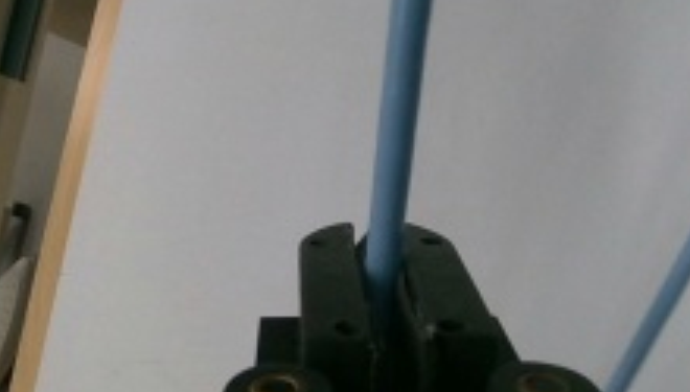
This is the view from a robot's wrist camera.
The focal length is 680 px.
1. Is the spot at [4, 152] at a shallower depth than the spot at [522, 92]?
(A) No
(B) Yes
A
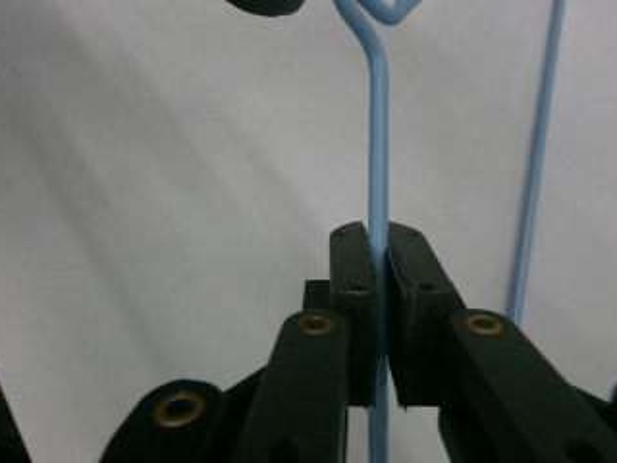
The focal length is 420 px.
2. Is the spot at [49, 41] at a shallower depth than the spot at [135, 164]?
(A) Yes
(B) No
B
